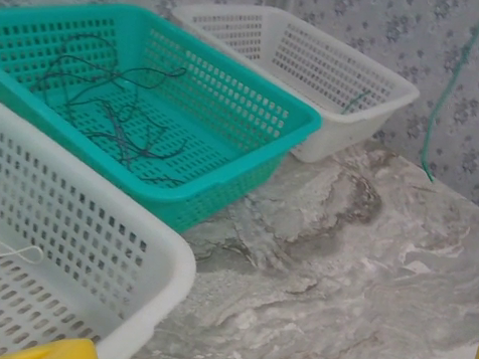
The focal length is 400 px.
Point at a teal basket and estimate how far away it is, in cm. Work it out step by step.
Position in the image: (256, 104)
Endpoints: (22, 8), (262, 182)
Size in the image = √((262 − 22)² + (182 − 8)²) = 296 px
Physical size ≈ 34.6 cm
Depth = focal length × physical size ÷ size in the image = 400 × 34.6 ÷ 296 = 46.8 cm
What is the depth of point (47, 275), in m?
0.325
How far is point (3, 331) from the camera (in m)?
0.286
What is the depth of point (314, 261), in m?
0.438
